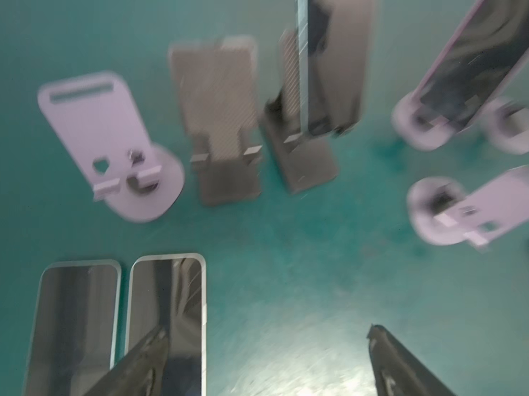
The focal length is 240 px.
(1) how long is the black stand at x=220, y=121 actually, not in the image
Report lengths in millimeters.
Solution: Around 146 millimeters.
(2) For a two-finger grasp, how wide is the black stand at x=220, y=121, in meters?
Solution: Around 0.065 meters.
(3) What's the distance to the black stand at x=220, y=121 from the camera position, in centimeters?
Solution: Around 21.5 centimeters.
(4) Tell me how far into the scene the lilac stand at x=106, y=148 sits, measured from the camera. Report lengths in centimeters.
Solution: Around 19.9 centimeters.
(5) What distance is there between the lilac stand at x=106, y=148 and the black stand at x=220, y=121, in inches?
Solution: Around 3.8 inches.
